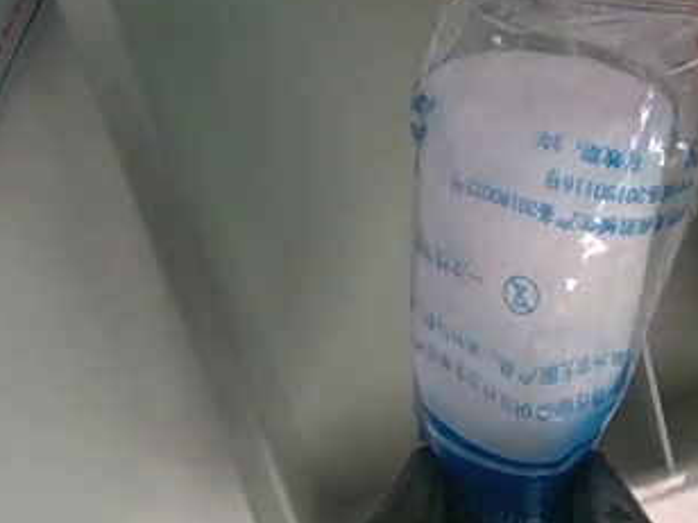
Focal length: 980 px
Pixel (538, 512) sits 0.123 m from the camera.
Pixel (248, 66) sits 0.222 m from the camera.
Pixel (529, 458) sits 0.121 m from the camera.
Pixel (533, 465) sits 0.121 m from the camera.
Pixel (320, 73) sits 0.222 m from the camera.
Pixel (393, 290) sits 0.229 m from the camera.
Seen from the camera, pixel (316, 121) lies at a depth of 0.224 m.
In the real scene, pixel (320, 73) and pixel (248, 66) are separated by 0.015 m, point to point.
